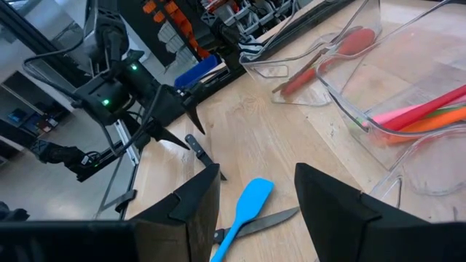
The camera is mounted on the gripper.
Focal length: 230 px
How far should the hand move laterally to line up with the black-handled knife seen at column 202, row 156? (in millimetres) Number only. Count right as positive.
-75

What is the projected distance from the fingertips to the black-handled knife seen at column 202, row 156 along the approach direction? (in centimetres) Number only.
33.0

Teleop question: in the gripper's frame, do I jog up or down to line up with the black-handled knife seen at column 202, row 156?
down

